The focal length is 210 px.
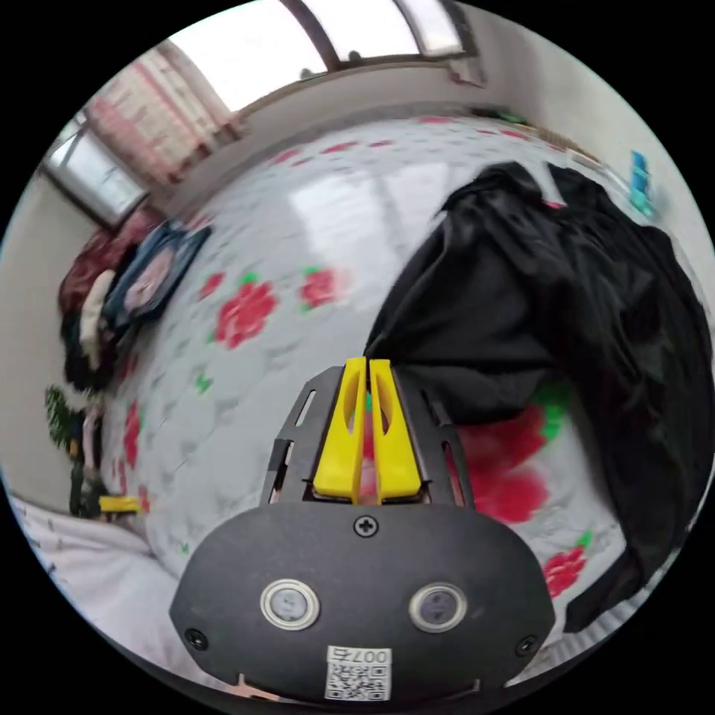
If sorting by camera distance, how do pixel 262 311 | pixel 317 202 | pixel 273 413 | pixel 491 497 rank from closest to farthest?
pixel 491 497, pixel 273 413, pixel 262 311, pixel 317 202

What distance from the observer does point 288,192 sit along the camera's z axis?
46.3cm

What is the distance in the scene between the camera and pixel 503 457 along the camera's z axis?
145 millimetres

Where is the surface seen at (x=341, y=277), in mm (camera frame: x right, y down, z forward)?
(-20, -119, 274)

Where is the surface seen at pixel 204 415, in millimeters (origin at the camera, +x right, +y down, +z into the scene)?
(-234, 78, 269)

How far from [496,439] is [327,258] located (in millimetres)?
318

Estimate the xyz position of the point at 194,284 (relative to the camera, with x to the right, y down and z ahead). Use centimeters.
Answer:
(-43.4, -21.2, 43.9)

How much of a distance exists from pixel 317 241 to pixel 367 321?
0.199 meters

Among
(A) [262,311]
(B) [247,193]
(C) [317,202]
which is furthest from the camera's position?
(B) [247,193]

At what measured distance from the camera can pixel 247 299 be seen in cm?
32.4

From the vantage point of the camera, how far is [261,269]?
13.52 inches

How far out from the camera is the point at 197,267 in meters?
0.477

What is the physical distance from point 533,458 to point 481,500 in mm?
60

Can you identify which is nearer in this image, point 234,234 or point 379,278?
point 379,278

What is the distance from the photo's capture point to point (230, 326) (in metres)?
0.314

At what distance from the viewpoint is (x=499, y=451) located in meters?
0.148

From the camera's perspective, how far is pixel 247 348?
0.282 m

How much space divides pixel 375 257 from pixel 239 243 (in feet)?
1.258

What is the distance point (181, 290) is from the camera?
46.7 centimetres

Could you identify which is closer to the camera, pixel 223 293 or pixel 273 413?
pixel 273 413

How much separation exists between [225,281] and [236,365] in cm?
22.6

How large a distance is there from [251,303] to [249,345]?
0.273 ft

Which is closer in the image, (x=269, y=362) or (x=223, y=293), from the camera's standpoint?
(x=269, y=362)
